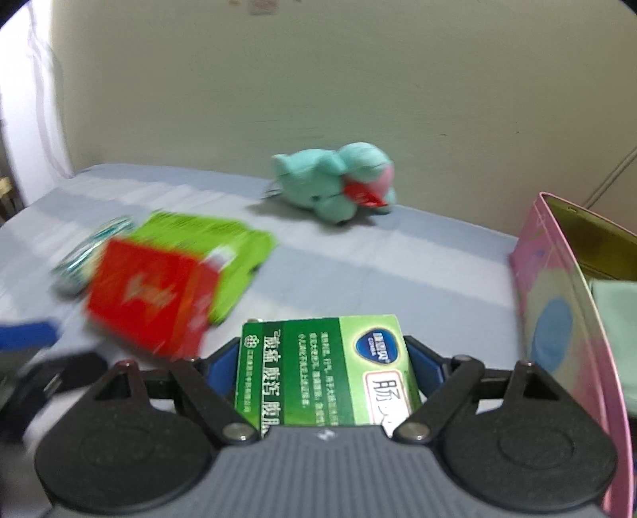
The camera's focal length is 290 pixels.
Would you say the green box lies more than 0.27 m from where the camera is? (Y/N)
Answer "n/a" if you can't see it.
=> N
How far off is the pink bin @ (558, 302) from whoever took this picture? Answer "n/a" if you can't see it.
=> 0.134 m
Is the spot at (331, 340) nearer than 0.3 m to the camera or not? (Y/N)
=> Y
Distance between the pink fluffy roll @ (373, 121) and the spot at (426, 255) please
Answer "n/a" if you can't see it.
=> n/a
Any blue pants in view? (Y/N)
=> N
